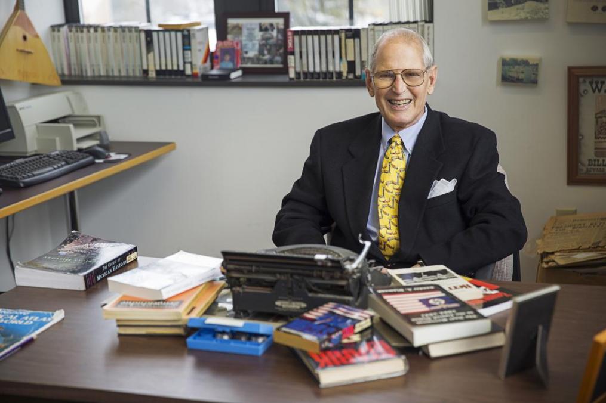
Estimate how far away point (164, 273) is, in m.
1.72
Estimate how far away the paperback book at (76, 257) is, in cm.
195.2
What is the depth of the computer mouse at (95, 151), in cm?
330.1
